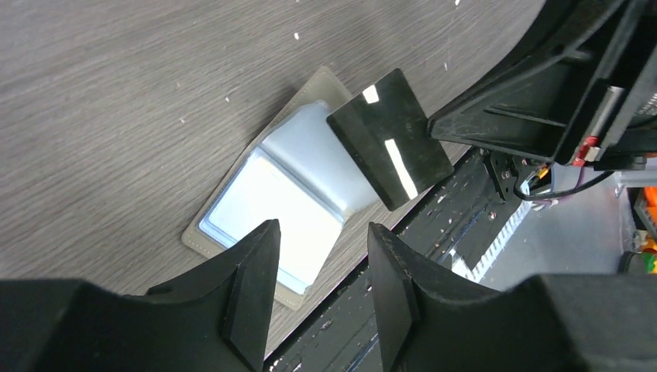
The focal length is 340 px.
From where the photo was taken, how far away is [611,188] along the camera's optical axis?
2.089 ft

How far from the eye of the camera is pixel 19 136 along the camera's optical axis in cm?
17.4

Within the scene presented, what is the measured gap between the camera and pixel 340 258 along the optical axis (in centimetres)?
28.7

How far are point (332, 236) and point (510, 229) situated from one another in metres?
0.29

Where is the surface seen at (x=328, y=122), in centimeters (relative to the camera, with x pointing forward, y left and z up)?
(20.3, 0.0, 3.9)

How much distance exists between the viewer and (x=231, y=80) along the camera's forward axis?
237 millimetres

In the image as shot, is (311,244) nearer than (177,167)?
No

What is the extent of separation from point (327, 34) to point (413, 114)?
0.415 ft

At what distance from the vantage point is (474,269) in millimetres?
388

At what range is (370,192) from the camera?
0.28 metres

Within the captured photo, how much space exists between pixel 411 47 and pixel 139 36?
247mm

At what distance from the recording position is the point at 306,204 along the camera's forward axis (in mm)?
258

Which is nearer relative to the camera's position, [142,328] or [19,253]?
[142,328]

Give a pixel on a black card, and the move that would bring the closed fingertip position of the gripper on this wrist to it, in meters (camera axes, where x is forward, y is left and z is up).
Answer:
(390, 139), offset (0.059, -0.042, 0.048)

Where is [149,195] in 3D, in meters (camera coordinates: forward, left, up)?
(0.207, 0.111, -0.005)

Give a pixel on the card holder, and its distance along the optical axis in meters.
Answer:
[256, 201], 0.236 meters

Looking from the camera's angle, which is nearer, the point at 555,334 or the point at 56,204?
the point at 555,334

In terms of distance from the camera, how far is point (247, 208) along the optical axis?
23.2 centimetres

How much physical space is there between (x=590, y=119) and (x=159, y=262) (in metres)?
0.27
